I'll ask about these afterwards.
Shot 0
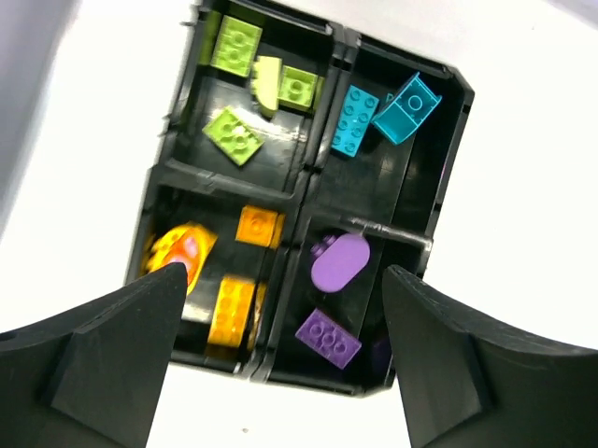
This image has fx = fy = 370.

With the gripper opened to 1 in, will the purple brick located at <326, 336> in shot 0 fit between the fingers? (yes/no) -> no
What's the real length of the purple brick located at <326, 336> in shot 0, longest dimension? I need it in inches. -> Estimated 2.5 in.
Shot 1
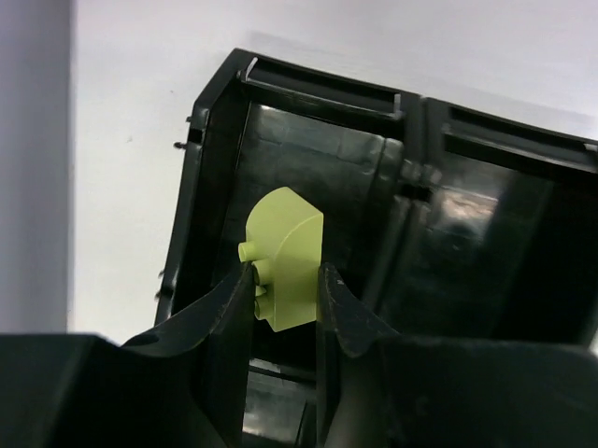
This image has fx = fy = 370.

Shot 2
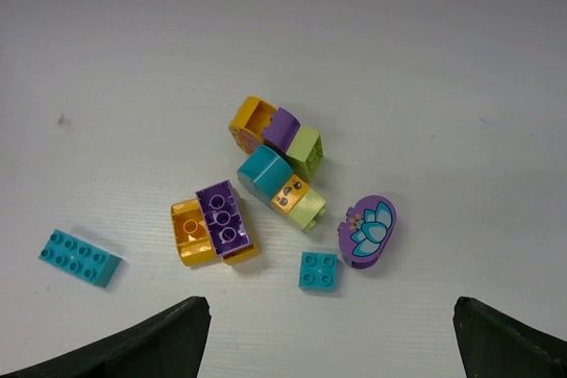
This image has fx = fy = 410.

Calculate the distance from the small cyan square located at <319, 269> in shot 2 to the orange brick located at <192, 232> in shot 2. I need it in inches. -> approx 4.7 in
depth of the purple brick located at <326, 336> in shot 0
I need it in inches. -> Its depth is about 14.5 in.
